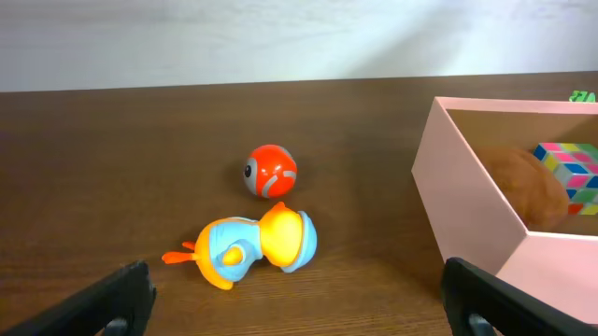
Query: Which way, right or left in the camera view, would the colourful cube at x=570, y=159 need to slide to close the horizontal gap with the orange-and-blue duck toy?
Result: Left
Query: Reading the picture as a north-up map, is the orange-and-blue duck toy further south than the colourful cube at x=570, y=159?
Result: Yes
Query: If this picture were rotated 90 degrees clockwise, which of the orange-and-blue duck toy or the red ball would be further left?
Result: The orange-and-blue duck toy
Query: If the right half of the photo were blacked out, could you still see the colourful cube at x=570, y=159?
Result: No
